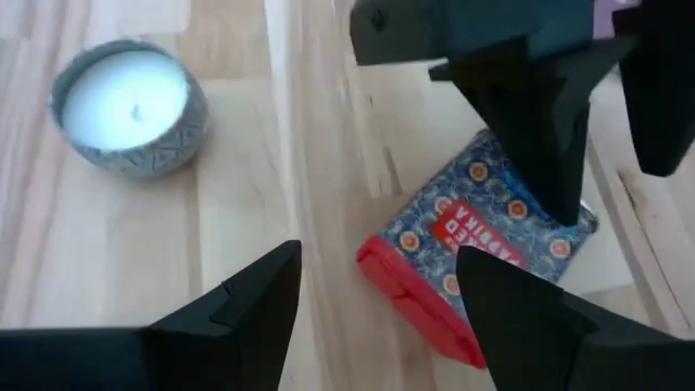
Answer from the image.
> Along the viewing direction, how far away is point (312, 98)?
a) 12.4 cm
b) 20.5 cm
b)
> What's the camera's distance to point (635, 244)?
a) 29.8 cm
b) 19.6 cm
b)
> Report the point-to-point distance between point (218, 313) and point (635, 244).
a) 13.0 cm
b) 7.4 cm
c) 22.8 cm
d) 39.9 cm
c)
